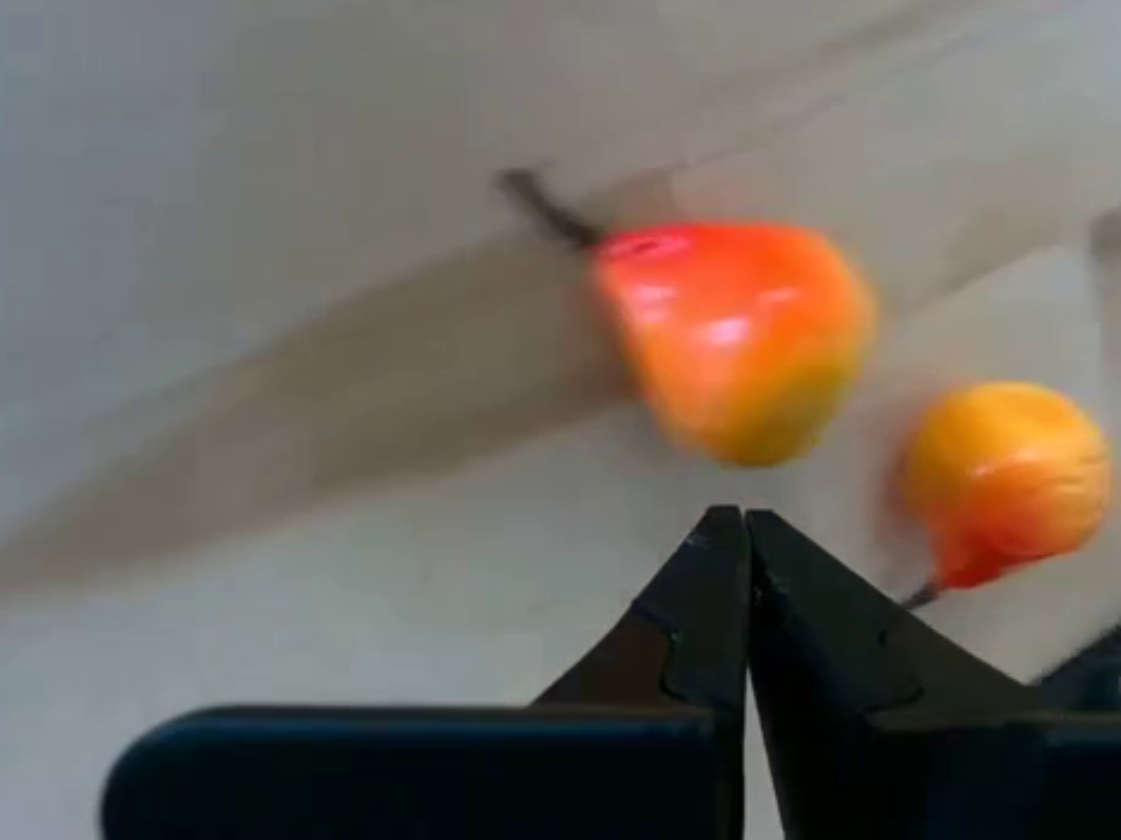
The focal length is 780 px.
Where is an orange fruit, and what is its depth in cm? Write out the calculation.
Pixel: (1006, 466)
Edge pixels: (911, 508), (1105, 437)
Size in pixels = sqrt((1105 - 911)^2 + (508 - 437)^2) = 207 px
Physical size ≈ 3.1 cm
Distance = focal length * physical size / size in pixels = 780 * 3.1 / 207 = 11.7 cm
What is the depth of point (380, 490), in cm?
10.6
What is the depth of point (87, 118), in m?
0.082
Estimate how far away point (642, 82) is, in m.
0.100
